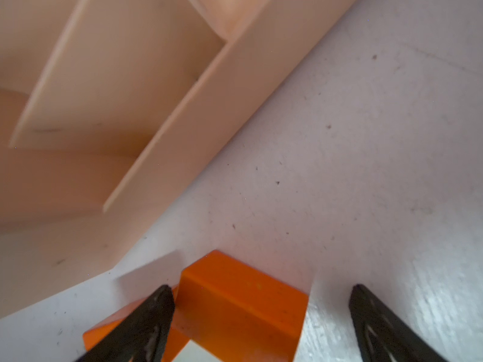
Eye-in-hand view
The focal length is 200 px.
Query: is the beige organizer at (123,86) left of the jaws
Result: yes
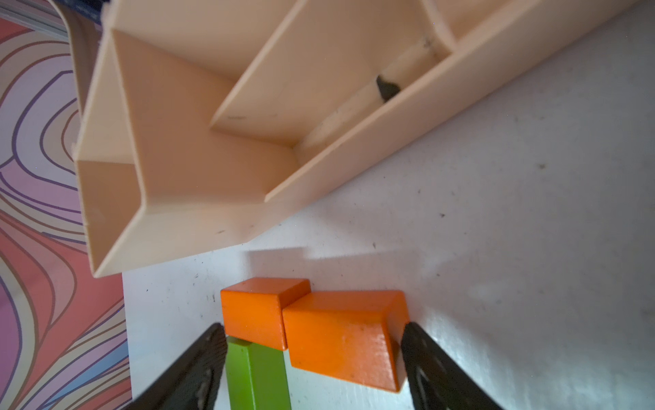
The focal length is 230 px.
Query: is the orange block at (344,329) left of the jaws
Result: no
